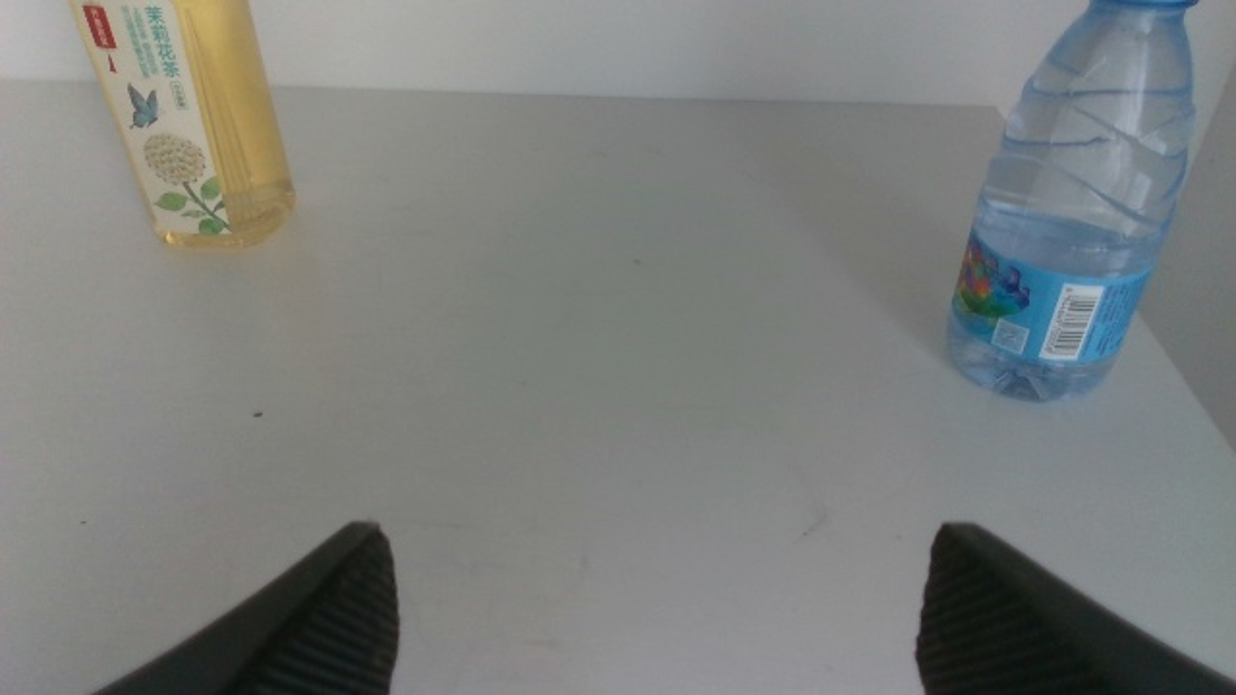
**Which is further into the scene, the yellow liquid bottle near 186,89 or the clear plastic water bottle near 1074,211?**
The yellow liquid bottle.

